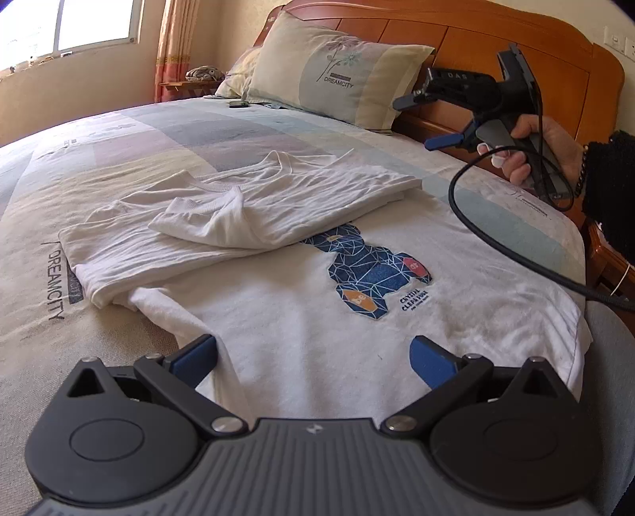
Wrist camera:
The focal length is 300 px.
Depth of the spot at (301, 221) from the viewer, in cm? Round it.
29
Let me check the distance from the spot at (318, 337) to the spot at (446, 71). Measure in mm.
281
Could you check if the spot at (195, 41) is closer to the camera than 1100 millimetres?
No.
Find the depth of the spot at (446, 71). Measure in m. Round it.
0.23
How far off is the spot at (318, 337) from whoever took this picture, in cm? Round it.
19
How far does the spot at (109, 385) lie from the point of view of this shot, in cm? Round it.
7
